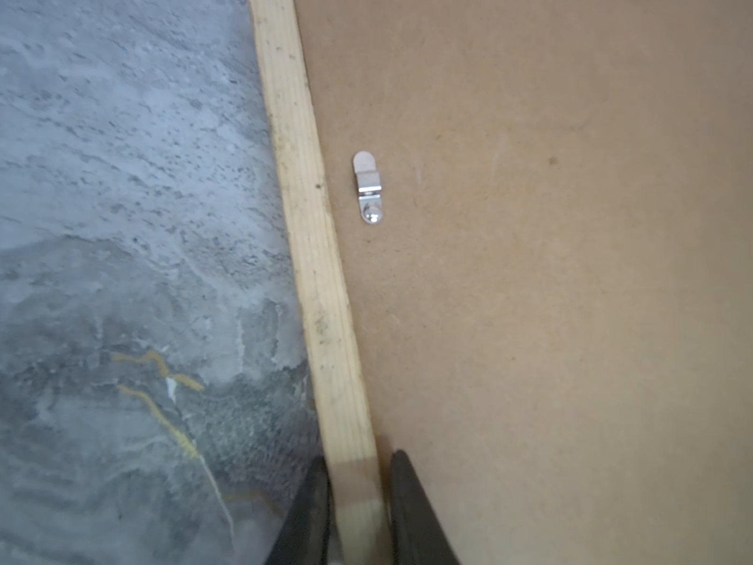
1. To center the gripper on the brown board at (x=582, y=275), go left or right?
right
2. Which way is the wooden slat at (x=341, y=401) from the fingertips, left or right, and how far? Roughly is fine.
left 4 millimeters
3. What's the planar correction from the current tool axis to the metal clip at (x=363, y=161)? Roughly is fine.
right 3 millimeters, up 76 millimeters
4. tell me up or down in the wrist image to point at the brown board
up
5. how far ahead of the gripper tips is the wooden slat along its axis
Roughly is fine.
5 millimeters
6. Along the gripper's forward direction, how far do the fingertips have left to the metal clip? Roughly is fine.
54 millimeters
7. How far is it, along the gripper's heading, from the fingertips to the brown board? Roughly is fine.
45 millimeters
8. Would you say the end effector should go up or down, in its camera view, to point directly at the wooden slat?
up
